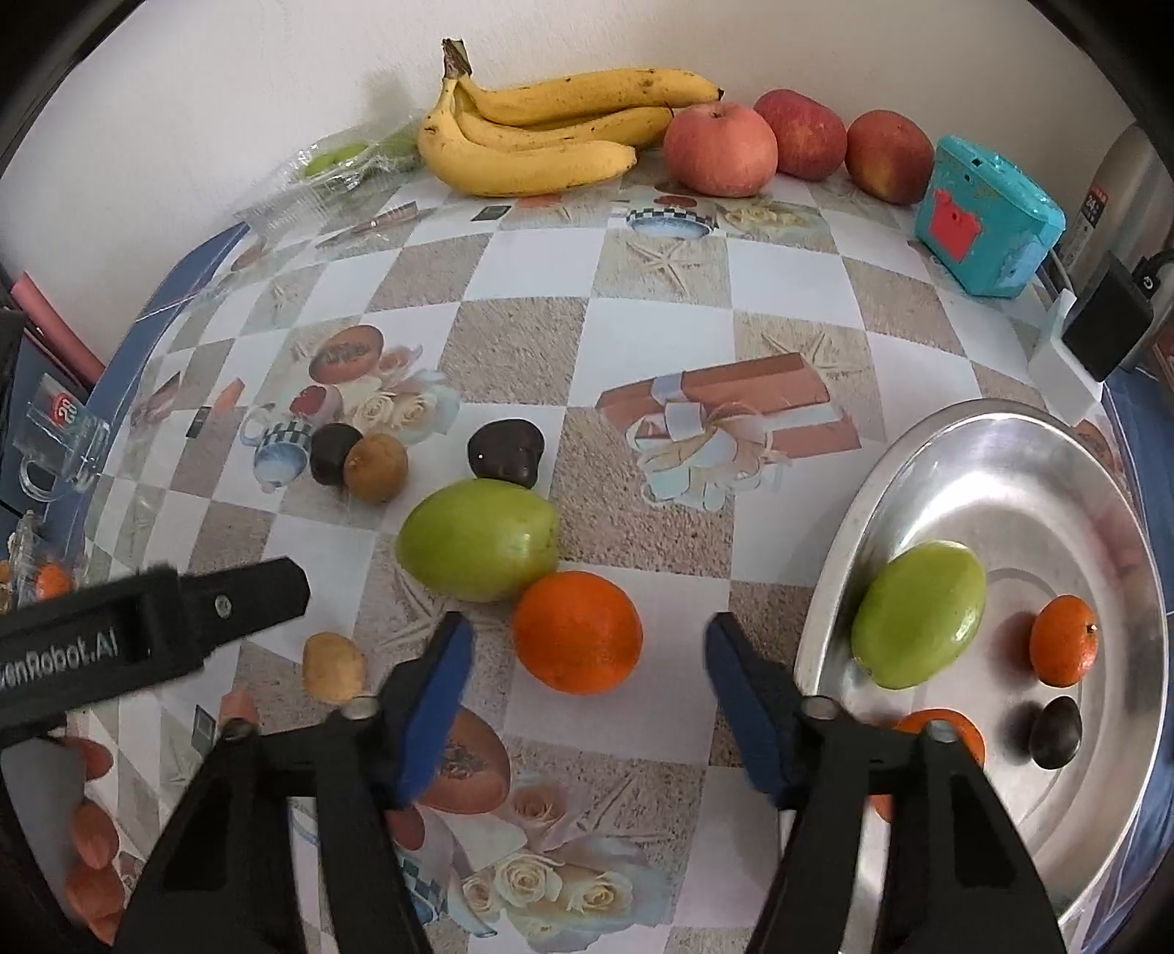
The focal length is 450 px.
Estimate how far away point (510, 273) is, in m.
0.211
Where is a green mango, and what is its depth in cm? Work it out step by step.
Location: (483, 538)
Endpoints: (476, 478), (476, 602)
Span in the image = 602 - 478 = 124 px
True span ≈ 3.6 cm
Depth = focal length · true span / span in the image = 450 · 3.6 / 124 = 13.1 cm
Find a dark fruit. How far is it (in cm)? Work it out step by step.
Location: (507, 448)
Endpoints: (469, 440), (540, 457)
Span in the image = √((540 - 469)² + (457 - 440)²) = 73 px
True span ≈ 2.6 cm
Depth = focal length · true span / span in the image = 450 · 2.6 / 73 = 16.0 cm
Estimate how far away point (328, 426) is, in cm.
16.7
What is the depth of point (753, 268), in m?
0.194
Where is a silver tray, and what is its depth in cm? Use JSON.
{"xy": [963, 494], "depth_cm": 13.1}
